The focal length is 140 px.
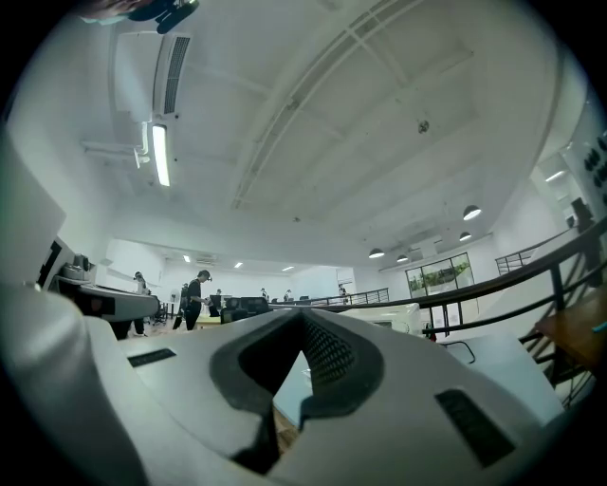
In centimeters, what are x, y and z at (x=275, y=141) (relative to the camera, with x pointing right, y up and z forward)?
(-46.2, 153.9, 195.0)

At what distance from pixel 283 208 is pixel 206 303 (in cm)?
286.4

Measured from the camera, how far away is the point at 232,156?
2.19m

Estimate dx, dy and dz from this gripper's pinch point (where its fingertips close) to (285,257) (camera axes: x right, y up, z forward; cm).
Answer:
(-51.5, -40.5, 373.1)

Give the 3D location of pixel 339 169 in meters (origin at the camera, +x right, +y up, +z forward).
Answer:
(0.713, 1.505, 2.798)

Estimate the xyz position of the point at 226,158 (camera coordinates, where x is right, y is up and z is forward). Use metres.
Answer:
(-1.435, 1.505, 2.201)

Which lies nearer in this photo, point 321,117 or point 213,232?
point 321,117

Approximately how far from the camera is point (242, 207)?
137.23 inches

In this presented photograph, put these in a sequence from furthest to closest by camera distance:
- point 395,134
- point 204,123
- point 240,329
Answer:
1. point 395,134
2. point 204,123
3. point 240,329

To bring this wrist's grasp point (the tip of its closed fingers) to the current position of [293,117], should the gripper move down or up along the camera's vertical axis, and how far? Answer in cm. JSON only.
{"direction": "up", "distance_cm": 176.9}

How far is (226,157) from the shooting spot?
2.19 metres

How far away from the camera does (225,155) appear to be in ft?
7.04

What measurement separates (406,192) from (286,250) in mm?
3628

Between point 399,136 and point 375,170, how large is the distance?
0.89 meters

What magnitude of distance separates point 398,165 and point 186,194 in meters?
4.88

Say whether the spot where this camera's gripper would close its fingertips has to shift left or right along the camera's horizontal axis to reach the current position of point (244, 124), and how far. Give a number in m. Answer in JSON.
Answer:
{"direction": "left", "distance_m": 0.923}

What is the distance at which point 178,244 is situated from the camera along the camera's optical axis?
263.4 centimetres

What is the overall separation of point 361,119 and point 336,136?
0.52m

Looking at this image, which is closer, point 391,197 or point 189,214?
point 189,214

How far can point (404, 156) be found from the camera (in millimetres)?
2397

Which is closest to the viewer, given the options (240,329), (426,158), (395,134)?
(240,329)

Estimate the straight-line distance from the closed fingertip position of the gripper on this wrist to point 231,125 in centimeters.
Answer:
266.8

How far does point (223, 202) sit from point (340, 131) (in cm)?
301.7

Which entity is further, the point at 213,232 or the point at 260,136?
the point at 213,232

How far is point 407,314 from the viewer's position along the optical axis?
1.392ft

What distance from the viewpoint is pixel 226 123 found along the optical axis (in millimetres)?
1659

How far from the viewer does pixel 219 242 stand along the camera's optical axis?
3.11 m
